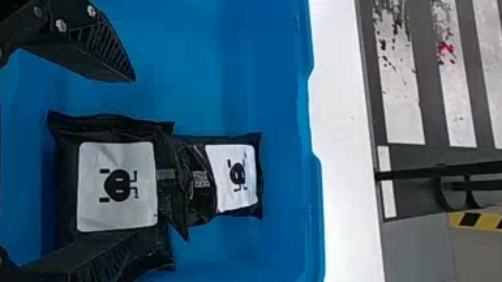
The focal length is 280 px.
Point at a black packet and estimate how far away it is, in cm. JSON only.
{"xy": [219, 158], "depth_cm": 23.4}
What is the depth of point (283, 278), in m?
0.240
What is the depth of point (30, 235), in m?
0.206
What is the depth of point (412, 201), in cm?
172.1
